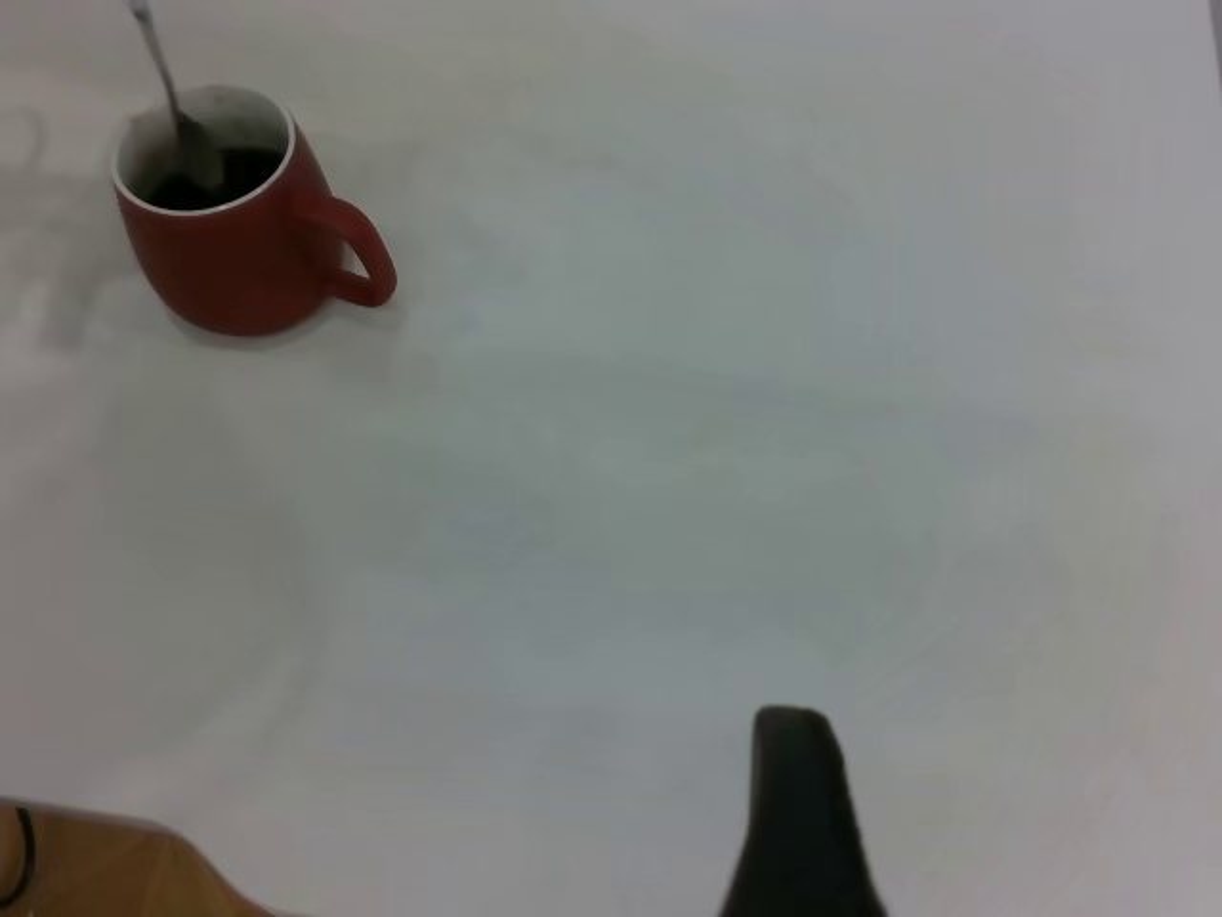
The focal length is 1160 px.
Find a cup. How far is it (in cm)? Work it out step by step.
Pixel: (220, 218)
Endpoints: (154, 289), (318, 166)
Size in pixels = √((318 − 154)² + (289 − 166)²) = 205 px
Physical size ≈ 9.5 cm
Depth = focal length × physical size / size in pixels = 1160 × 9.5 / 205 = 53.8 cm
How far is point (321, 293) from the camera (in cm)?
56.5
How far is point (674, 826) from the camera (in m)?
0.453
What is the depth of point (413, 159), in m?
0.624
